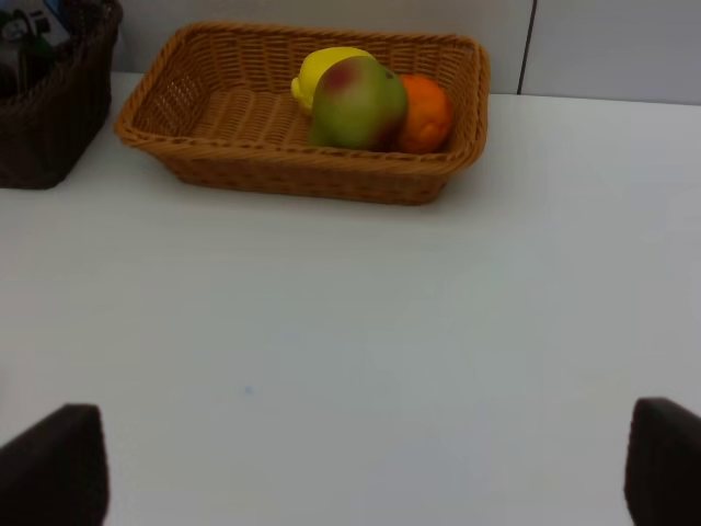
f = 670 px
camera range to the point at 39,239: 0.55 meters
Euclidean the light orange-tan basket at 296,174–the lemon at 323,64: 0.12 meters
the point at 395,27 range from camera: 0.65 meters
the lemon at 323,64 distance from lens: 0.60 meters
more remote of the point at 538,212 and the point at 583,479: the point at 538,212
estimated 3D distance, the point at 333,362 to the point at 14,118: 0.31 meters
